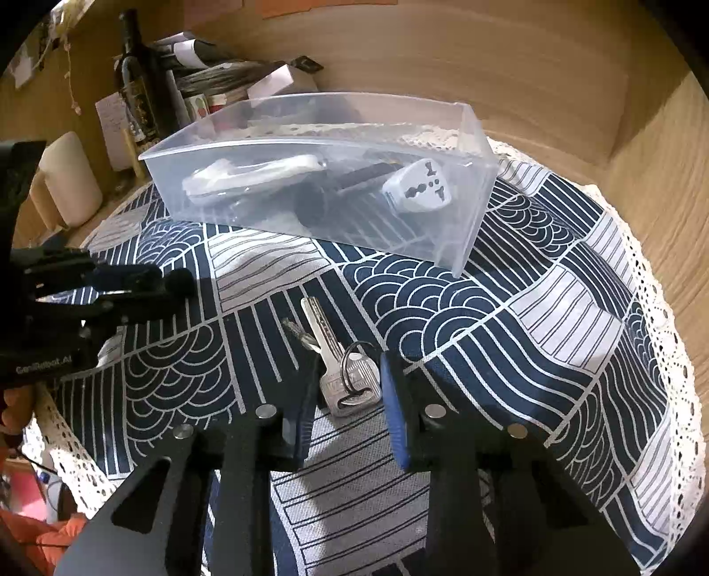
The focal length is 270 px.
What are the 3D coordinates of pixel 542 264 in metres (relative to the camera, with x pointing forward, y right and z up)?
(0.162, 0.142, 0.022)

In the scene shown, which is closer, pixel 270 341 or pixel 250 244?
pixel 270 341

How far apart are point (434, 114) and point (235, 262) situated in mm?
225

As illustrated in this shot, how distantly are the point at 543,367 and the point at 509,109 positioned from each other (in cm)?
31.8

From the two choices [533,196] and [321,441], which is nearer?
[321,441]

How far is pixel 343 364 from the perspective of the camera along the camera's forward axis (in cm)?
12.0

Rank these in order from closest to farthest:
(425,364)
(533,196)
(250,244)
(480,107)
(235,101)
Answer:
(425,364) < (250,244) < (533,196) < (480,107) < (235,101)

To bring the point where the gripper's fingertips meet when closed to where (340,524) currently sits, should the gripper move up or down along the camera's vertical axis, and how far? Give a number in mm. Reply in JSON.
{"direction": "down", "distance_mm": 52}

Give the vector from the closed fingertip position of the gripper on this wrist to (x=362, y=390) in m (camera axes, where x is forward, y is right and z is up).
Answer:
(-0.017, 0.006, -0.005)

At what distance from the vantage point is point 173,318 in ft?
0.477

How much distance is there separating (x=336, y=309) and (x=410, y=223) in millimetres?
63

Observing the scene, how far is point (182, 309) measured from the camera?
150mm

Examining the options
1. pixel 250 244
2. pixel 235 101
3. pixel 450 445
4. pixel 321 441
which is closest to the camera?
pixel 450 445

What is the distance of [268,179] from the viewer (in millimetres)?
151

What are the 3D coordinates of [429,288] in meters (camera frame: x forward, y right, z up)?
(0.152, 0.047, 0.003)

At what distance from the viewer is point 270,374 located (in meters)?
0.122

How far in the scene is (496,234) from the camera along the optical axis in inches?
7.17

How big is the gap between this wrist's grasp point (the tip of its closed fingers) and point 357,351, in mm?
10

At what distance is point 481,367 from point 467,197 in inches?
3.27

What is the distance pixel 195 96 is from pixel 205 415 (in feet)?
1.260

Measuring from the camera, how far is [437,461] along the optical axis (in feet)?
0.194

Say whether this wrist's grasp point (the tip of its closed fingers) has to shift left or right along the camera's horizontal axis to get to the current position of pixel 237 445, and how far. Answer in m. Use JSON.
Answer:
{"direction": "left", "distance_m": 0.031}

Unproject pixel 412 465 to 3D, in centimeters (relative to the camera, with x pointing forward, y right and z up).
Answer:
(6.3, 1.8, -4.6)

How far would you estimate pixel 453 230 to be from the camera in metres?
0.137

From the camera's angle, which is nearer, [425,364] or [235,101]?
[425,364]

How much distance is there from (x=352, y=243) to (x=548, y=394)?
0.479 feet

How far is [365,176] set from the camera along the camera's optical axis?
0.132 meters
